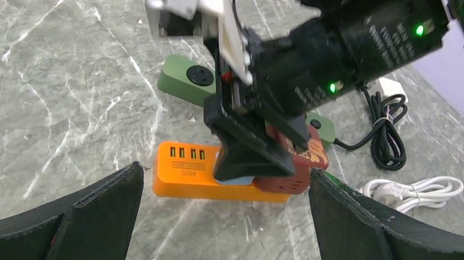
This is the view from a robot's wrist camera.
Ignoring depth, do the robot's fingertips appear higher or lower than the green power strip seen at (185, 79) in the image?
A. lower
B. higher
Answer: A. lower
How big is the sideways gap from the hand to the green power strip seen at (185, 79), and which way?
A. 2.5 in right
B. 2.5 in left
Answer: B. 2.5 in left
